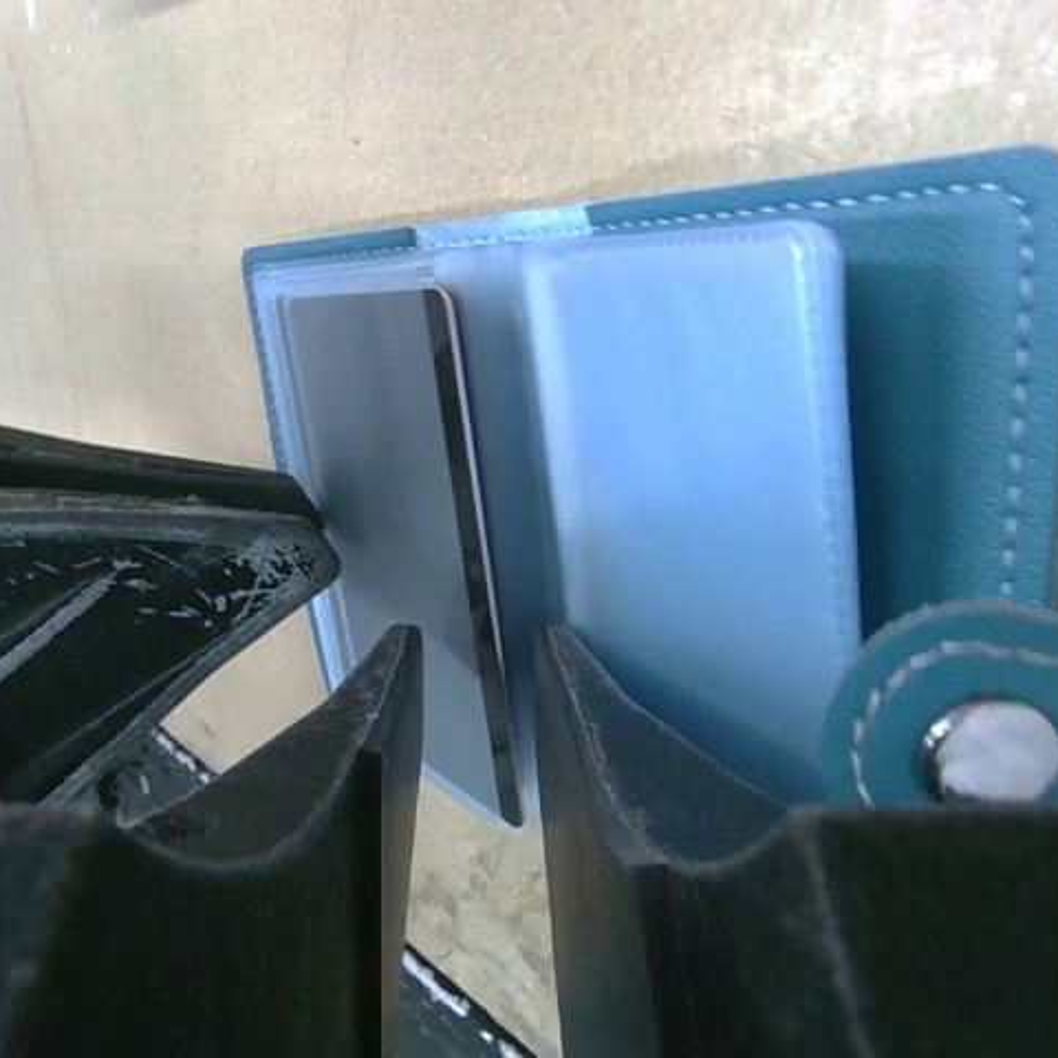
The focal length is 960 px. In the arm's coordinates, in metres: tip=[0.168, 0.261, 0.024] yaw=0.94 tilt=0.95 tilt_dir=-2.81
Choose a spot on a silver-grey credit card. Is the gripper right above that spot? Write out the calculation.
Silver-grey credit card: pixel (375, 358)
Where the gripper would land: (491, 636)
Offset right in the image ≈ -0.028 m
Offset up in the image ≈ 0.040 m
Image right, in the arm's axes = (cos(yaw), sin(yaw)) = (cos(0.94), sin(0.94)) = (0.590, 0.808)
Image up, in the arm's axes = (-sin(yaw), cos(yaw)) = (-0.808, 0.590)
Move = offset right × image right + offset up × image up = -0.028 × (0.590, 0.808) + 0.040 × (-0.808, 0.590) = (-0.049, 0.001) m
Goal = tip + move = (0.168, 0.261) + (-0.049, 0.001) = (0.119, 0.262) m
Length of the move = √((-0.049)² + 0.001²) = 0.049 m
Lined up (within 0.02 m)? 0.049 ≥ 0.02, so no
